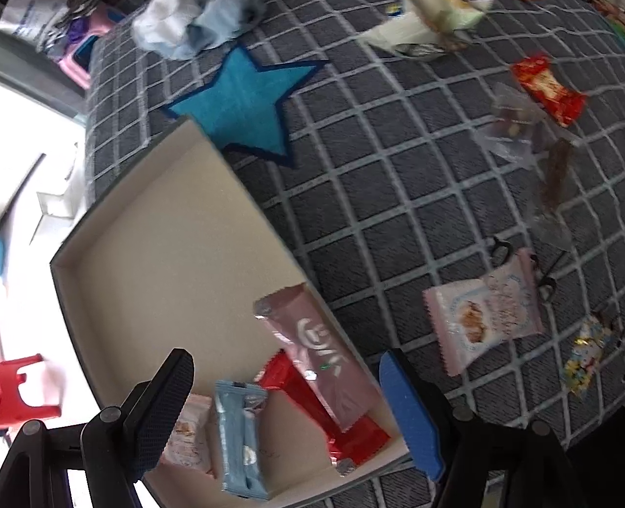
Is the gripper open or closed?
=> It is open.
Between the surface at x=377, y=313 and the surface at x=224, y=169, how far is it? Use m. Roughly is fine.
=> Roughly 0.15 m.
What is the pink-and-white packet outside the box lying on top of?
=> Black-handled scissors
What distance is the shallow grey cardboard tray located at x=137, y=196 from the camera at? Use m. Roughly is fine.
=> Roughly 0.23 m.
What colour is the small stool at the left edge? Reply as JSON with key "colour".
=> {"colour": "red"}
